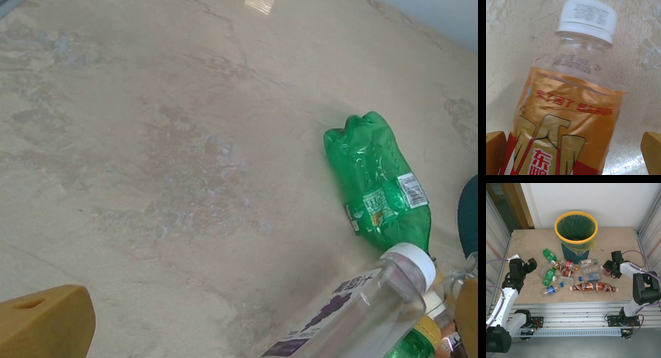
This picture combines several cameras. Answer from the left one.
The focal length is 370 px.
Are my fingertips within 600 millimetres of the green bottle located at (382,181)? Yes
